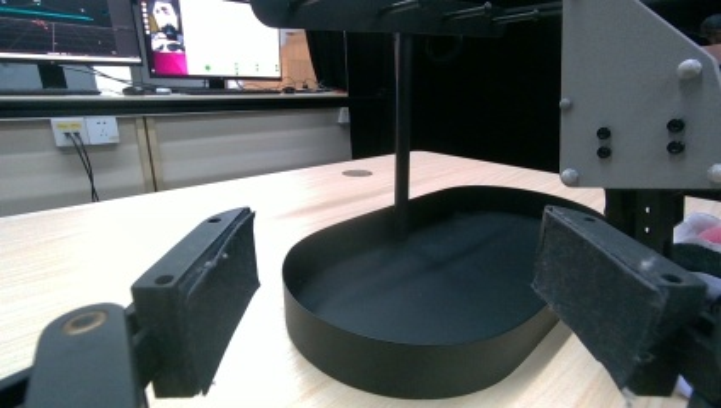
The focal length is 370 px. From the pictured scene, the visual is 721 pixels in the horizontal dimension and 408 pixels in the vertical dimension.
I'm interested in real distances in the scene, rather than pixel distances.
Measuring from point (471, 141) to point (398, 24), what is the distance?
0.923 metres

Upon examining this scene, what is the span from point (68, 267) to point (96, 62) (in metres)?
1.517

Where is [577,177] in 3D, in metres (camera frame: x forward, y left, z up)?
(0.144, -0.085, 0.011)

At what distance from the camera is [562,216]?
0.292 ft

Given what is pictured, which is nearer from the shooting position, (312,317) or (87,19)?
(312,317)

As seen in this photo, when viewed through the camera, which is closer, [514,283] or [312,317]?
[312,317]

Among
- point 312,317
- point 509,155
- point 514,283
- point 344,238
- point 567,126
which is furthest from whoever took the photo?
point 509,155

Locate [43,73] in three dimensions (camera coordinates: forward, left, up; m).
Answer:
(1.408, 1.220, 0.502)

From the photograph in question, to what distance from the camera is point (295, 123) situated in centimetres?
163.3

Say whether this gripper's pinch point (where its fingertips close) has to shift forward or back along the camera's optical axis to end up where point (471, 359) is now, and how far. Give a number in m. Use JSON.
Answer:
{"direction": "forward", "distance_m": 0.049}

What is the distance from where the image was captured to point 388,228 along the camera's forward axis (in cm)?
32.4

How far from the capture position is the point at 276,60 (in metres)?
1.810

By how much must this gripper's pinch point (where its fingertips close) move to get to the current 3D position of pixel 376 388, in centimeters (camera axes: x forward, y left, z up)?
(5.6, 0.2, -7.8)

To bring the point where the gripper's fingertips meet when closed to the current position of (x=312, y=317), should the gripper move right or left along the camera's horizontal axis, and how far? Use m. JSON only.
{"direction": "left", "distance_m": 0.033}

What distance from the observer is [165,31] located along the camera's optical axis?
5.019ft

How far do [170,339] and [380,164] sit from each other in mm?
607

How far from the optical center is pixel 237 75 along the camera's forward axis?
1.730 meters

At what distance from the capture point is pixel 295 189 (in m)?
0.503

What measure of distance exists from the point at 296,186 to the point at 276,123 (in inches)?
44.86

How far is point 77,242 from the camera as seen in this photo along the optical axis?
0.339 metres

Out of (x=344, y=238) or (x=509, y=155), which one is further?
(x=509, y=155)

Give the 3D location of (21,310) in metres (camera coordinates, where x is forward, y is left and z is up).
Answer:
(0.240, 0.222, -0.069)

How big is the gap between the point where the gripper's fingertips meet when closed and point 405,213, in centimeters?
20.8

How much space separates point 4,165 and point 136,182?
1.131 feet

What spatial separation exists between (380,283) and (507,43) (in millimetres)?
954

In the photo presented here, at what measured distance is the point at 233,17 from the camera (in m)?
1.652

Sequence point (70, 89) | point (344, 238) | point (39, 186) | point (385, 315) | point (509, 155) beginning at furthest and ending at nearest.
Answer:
point (70, 89) > point (39, 186) > point (509, 155) > point (344, 238) > point (385, 315)
